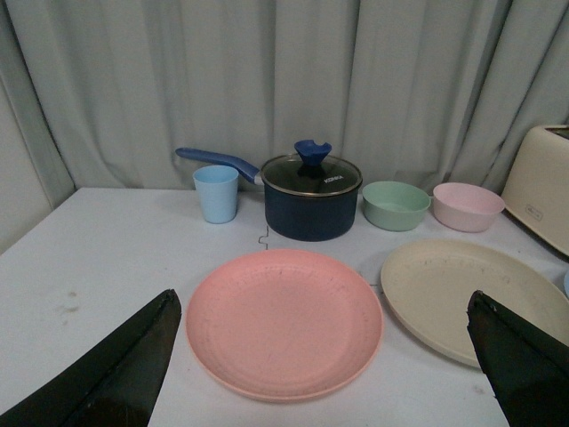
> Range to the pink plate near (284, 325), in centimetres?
42.5
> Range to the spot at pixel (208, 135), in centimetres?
64.2
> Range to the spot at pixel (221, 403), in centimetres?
34.3
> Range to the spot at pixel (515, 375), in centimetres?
8.2
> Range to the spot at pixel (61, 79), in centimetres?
57.8
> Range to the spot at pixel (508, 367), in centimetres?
8.4
